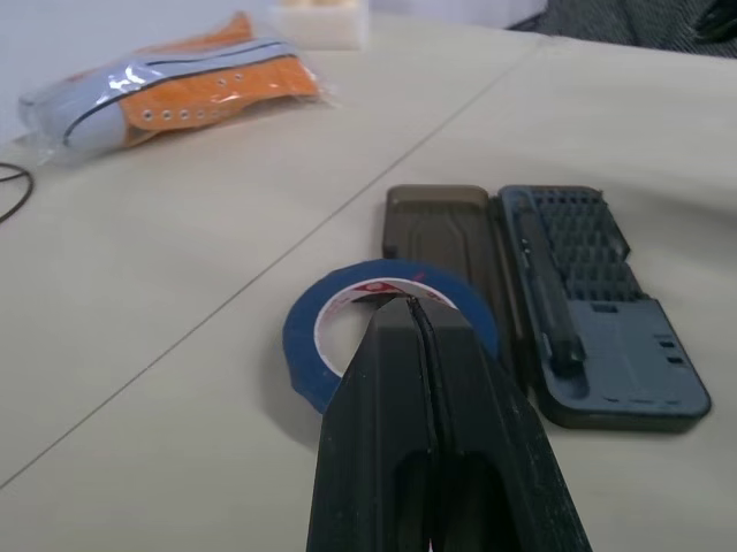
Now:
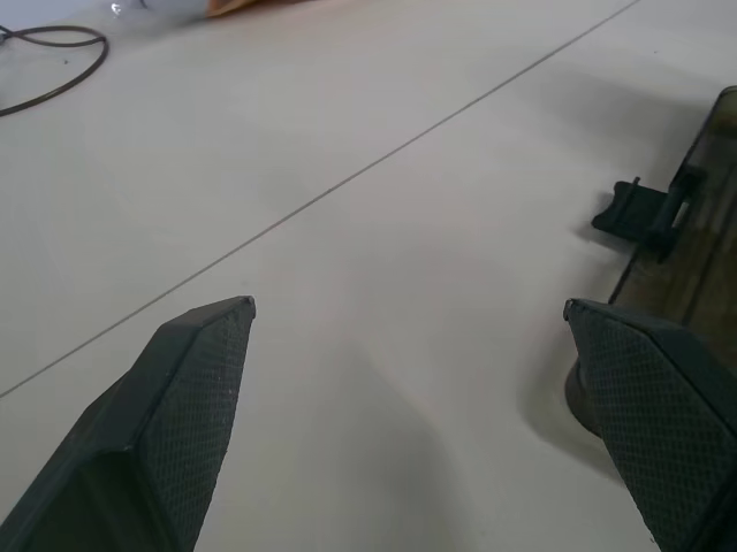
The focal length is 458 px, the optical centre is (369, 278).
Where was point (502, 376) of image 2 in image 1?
hidden
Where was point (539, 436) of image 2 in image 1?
hidden
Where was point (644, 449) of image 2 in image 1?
on the gripper
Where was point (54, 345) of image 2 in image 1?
[60, 435]
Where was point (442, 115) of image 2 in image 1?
[327, 218]
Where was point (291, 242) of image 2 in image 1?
[234, 327]
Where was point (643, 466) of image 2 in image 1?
on the gripper
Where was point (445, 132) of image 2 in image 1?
[331, 231]
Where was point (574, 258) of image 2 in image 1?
hidden
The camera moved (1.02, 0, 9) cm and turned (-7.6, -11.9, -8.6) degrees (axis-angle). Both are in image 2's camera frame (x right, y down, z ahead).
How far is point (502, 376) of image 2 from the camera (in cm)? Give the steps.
Same point in image 1: hidden, so can't triangulate
Depth by eye ≈ 15.1 cm
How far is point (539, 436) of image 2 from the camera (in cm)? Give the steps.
Same point in image 1: hidden, so can't triangulate
Depth by eye ≈ 13.6 cm
